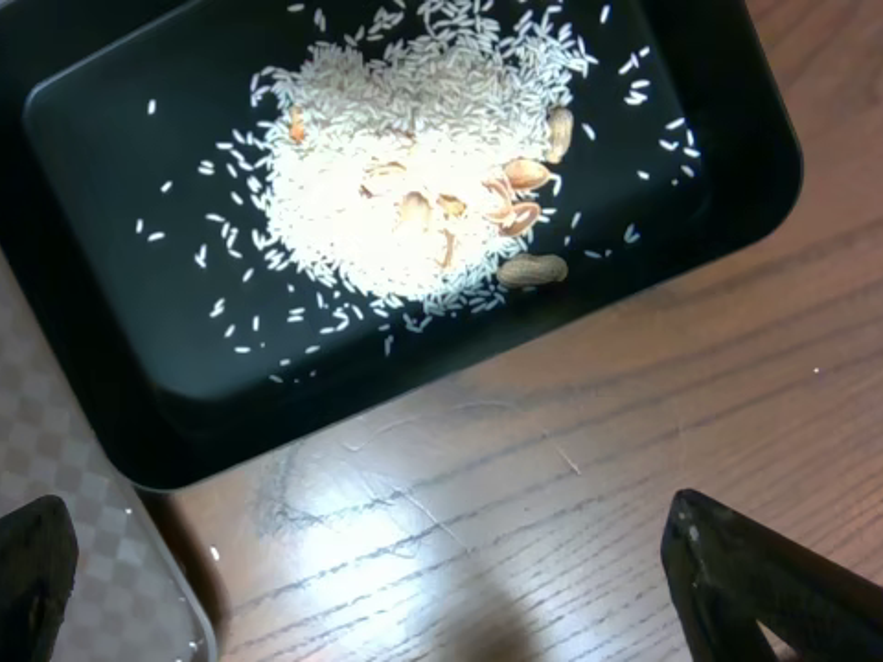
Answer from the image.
**Question:** Relative to the gripper, how far over to the left or right is the black tray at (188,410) (centimetres)? Answer in JSON. Count left as positive.
**Answer:** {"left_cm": 7.6}

**Question:** What advance is still needed to bring the fingertips level with the black tray (centimetres)? Answer in JSON.
**Answer:** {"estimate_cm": 15.5}

